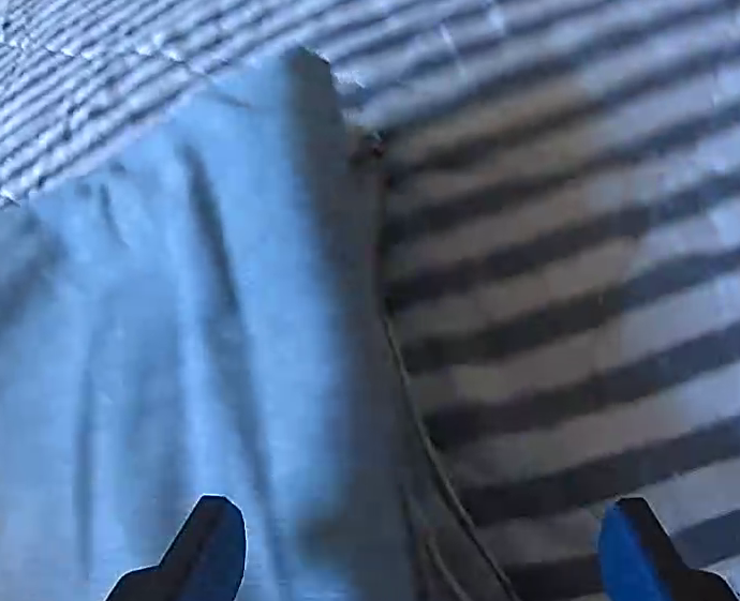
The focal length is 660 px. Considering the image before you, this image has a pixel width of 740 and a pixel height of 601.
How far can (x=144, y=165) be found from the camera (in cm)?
19.4

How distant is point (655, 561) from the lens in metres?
0.083

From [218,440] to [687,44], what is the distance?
17.2 cm

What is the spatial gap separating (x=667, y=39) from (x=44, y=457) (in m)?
0.225

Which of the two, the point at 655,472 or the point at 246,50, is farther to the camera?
the point at 246,50

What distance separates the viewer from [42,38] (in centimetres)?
39.5

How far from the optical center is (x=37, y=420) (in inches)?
7.09

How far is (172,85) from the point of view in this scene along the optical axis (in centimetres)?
27.9

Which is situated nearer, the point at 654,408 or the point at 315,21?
the point at 654,408

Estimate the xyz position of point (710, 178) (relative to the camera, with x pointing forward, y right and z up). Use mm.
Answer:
(151, 87, 32)

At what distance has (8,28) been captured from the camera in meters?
0.449

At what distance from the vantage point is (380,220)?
0.188 m

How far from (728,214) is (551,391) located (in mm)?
64

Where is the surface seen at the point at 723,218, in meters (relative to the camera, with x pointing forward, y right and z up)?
(0.146, 0.087, 0.021)

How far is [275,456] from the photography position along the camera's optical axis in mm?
135

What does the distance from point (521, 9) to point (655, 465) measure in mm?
156

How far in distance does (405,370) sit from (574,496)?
5.4cm

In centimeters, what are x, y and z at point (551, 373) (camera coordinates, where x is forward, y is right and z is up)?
(15.0, 4.3, -1.7)

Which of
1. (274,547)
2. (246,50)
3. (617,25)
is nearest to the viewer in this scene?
(274,547)

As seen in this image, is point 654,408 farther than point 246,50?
No

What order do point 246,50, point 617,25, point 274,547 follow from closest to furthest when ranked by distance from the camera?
1. point 274,547
2. point 617,25
3. point 246,50

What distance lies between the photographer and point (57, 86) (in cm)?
34.2

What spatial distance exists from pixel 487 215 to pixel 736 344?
7.5cm
